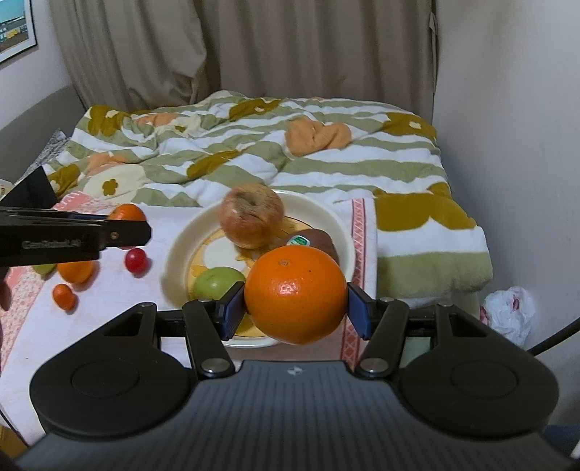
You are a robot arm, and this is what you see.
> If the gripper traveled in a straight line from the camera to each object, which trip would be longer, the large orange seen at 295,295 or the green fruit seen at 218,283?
the green fruit
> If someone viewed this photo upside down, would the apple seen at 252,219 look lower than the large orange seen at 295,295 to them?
yes
